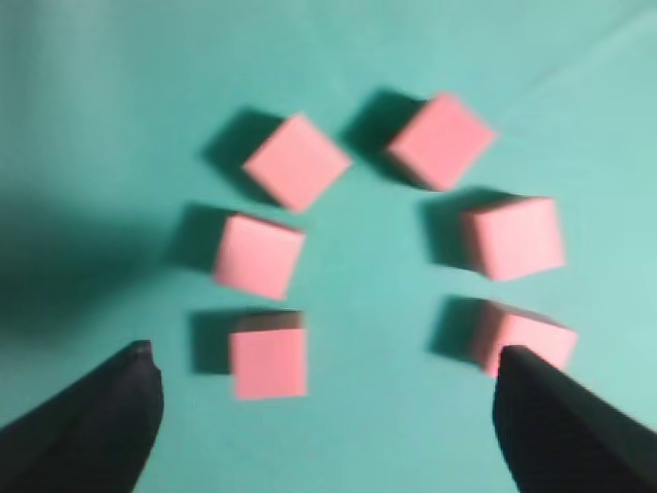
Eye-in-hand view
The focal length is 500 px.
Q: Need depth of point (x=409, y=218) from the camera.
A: 24.6 cm.
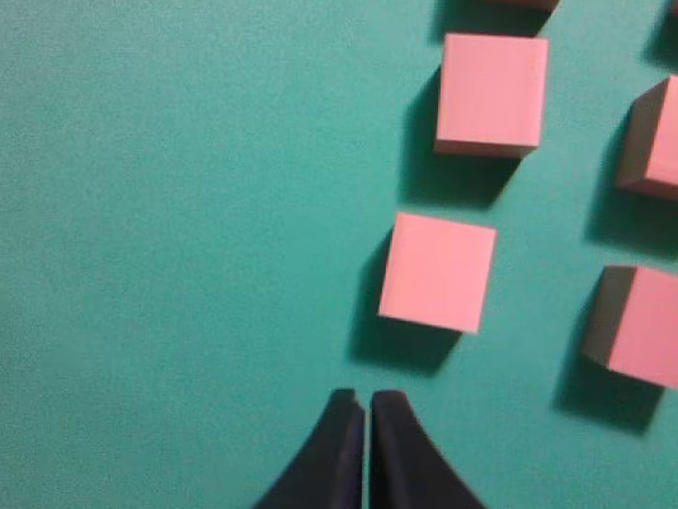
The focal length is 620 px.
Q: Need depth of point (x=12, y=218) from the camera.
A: 22.5 cm.
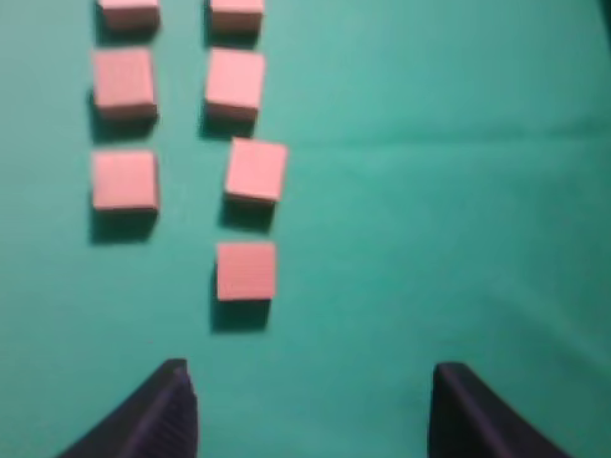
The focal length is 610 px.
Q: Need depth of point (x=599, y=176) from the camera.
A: 37.3 cm.
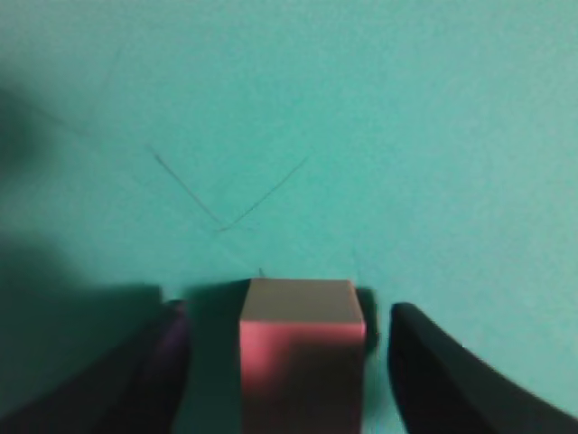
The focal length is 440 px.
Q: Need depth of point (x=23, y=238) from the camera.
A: 13.3 cm.
